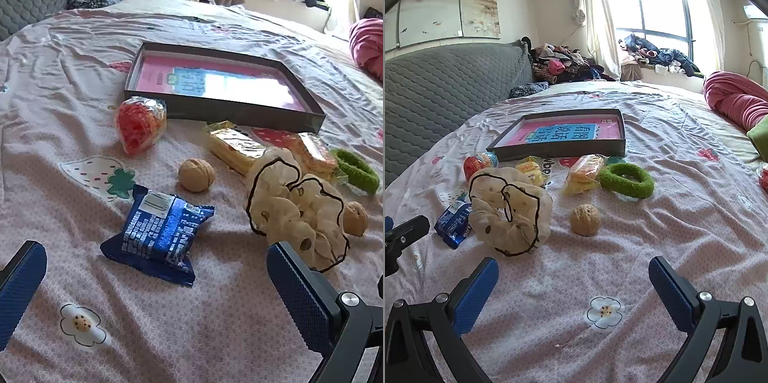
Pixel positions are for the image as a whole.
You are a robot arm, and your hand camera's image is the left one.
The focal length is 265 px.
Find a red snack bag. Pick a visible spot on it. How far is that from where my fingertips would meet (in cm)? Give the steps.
Where the fingertips would meet: at (158, 235), depth ≈ 13.1 cm
Red snack bag: at (139, 123), depth ≈ 25.7 cm
Forward = object depth - fingertip depth = 25.7 - 13.1 = 12.6 cm
Right of the fingertips ≈ -1.8 cm
Down from the fingertips ≈ -7.7 cm
Distance = √(forward² + right² + down²) = √(12.6² + (-1.8)² + (-7.7)²) = 14.9 cm
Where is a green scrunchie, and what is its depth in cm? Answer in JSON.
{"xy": [358, 170], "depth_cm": 23.8}
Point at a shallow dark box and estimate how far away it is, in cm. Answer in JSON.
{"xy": [249, 114], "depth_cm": 34.6}
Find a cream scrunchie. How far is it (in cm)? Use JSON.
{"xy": [296, 207], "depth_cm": 16.2}
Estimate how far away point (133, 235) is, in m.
0.180
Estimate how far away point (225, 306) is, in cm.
15.5
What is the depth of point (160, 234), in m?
0.183
